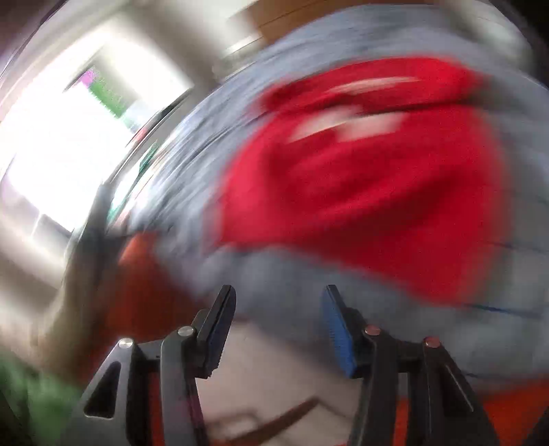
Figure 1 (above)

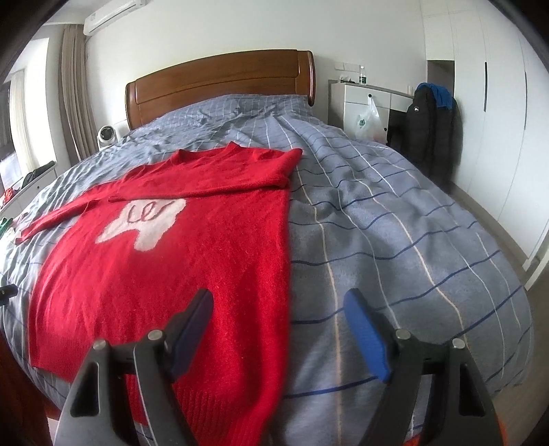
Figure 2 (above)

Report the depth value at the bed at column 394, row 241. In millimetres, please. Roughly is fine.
190 mm.
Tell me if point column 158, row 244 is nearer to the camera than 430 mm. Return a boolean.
True
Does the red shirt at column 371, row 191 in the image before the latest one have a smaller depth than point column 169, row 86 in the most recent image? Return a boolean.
True
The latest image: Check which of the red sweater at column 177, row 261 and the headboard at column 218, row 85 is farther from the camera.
The headboard.
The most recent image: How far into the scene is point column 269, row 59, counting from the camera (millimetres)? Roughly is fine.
1359 mm.
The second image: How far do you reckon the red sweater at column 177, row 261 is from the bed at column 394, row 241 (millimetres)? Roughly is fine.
208 mm.
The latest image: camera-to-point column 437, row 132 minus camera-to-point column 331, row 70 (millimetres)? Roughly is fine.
-289 mm.
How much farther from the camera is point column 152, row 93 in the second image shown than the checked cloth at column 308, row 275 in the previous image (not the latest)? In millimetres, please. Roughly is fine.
1199 mm.
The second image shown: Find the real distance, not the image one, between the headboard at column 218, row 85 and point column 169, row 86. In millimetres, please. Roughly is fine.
504 mm.
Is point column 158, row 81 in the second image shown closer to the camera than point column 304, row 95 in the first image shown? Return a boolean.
False
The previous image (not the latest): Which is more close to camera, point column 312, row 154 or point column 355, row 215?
Point column 355, row 215.
